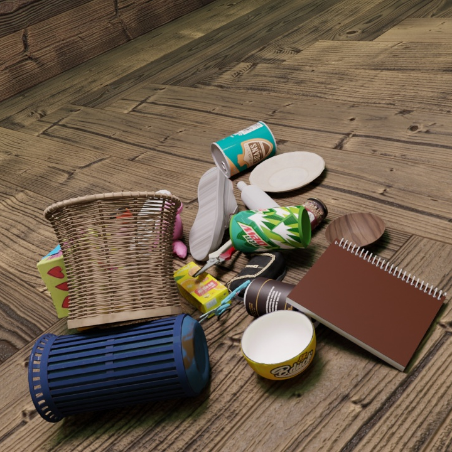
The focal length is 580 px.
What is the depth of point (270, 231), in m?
1.080
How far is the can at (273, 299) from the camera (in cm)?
99.2
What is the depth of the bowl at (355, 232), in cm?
113.8
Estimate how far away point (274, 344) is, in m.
0.870
